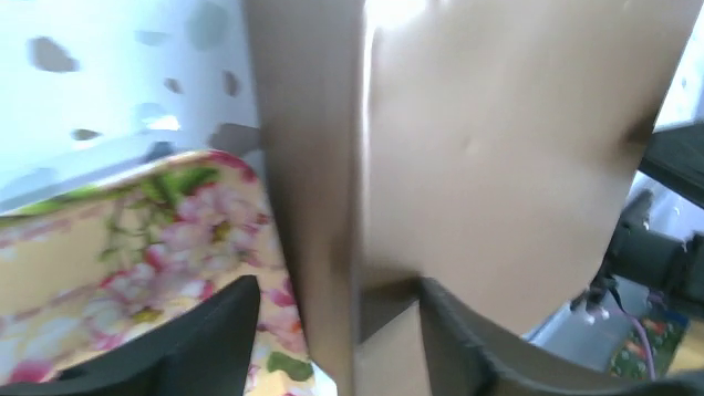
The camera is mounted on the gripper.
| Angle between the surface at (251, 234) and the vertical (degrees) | 33 |
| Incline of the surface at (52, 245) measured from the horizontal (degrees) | 5 |
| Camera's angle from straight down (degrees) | 45 |
